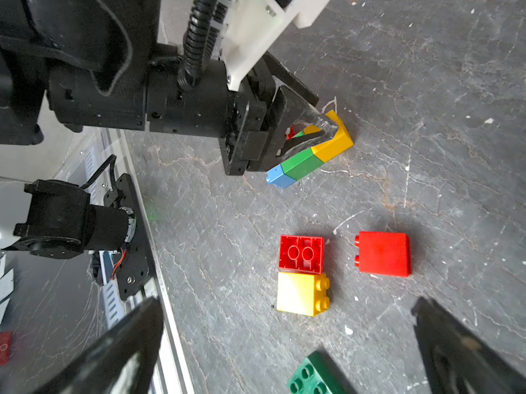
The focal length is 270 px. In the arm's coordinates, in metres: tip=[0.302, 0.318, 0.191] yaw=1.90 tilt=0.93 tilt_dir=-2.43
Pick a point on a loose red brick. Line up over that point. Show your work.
Loose red brick: at (383, 254)
Spot straight below the gripper: (381, 288)
Gap right in the image ≈ 0.010 m
Gap up in the image ≈ 0.025 m
Image right, in the arm's axes = (cos(yaw), sin(yaw)) = (cos(1.90), sin(1.90)) = (-0.323, 0.946)
Image up, in the arm's axes = (-sin(yaw), cos(yaw)) = (-0.946, -0.323)
Move = gap right × image right + gap up × image up = 0.010 × (-0.323, 0.946) + 0.025 × (-0.946, -0.323) = (-0.027, 0.001) m
New position = tip + move = (0.302, 0.318) + (-0.027, 0.001) = (0.275, 0.319) m
Distance to move = √((-0.027)² + 0.001²) = 0.027 m
Already lined up (within 0.02 m)? 0.027 ≥ 0.02, so no
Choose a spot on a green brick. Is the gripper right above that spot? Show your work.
Green brick: at (311, 376)
Spot straight below the gripper: (381, 288)
Gap right in the image ≈ -0.064 m
Gap up in the image ≈ -0.067 m
Image right, in the arm's axes = (cos(yaw), sin(yaw)) = (cos(1.90), sin(1.90)) = (-0.323, 0.946)
Image up, in the arm's axes = (-sin(yaw), cos(yaw)) = (-0.946, -0.323)
Move = gap right × image right + gap up × image up = -0.064 × (-0.323, 0.946) + (-0.067) × (-0.946, -0.323) = (0.084, -0.039) m
New position = tip + move = (0.302, 0.318) + (0.084, -0.039) = (0.386, 0.279) m
Distance to move = √(0.084² + (-0.039)²) = 0.093 m
Lined up (within 0.02 m)? 0.093 ≥ 0.02, so no
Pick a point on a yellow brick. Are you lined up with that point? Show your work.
Yellow brick: at (299, 293)
Spot straight below the gripper: (381, 288)
Gap right in the image ≈ -0.068 m
Gap up in the image ≈ -0.005 m
Image right, in the arm's axes = (cos(yaw), sin(yaw)) = (cos(1.90), sin(1.90)) = (-0.323, 0.946)
Image up, in the arm's axes = (-sin(yaw), cos(yaw)) = (-0.946, -0.323)
Move = gap right × image right + gap up × image up = -0.068 × (-0.323, 0.946) + (-0.005) × (-0.946, -0.323) = (0.027, -0.063) m
New position = tip + move = (0.302, 0.318) + (0.027, -0.063) = (0.329, 0.255) m
Distance to move = √(0.027² + (-0.063)²) = 0.069 m
Lined up (within 0.02 m)? 0.069 ≥ 0.02, so no
